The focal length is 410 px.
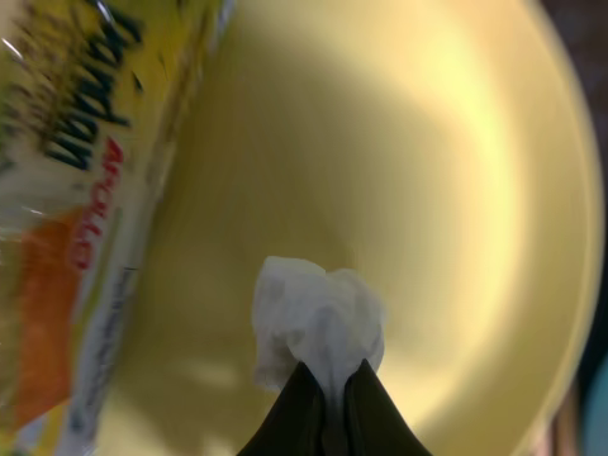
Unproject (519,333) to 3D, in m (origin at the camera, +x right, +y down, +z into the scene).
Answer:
(0.065, 0.032, 0.119)

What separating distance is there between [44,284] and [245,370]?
5.5 cm

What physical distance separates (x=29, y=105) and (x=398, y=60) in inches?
3.62

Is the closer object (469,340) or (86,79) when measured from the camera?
(86,79)

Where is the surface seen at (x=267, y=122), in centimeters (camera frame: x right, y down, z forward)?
(-1.0, -2.9, 11.5)

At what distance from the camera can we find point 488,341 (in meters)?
0.120

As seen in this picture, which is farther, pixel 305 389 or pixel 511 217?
pixel 511 217

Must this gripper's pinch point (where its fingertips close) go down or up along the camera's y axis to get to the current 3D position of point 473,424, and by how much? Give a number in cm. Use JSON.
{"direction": "down", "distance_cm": 2.6}

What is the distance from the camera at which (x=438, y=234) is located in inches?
4.72

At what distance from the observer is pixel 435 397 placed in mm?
120

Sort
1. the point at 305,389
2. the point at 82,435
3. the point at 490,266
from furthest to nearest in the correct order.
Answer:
the point at 490,266, the point at 82,435, the point at 305,389

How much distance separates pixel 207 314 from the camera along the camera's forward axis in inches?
4.53

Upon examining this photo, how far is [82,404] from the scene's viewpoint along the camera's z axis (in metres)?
0.098

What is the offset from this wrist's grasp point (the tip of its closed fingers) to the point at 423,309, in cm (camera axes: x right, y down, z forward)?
(3.1, -1.0, 2.5)

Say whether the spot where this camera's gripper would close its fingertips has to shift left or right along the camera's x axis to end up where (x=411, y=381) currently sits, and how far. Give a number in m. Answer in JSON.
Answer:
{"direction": "right", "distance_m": 0.027}

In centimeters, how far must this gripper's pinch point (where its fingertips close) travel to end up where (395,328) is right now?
3.4

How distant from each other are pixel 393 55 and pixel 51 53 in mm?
84

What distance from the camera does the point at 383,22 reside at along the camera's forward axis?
11.1cm

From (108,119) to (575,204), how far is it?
0.123 meters

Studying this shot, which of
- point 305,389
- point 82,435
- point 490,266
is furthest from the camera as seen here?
point 490,266

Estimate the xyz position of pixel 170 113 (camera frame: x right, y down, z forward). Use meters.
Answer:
(-0.032, -0.028, 0.101)

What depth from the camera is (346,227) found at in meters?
0.119

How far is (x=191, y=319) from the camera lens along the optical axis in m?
0.115

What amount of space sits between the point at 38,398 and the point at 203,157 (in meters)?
0.070

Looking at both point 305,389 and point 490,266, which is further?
point 490,266

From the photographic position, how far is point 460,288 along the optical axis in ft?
0.395

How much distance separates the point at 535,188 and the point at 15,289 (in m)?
0.137
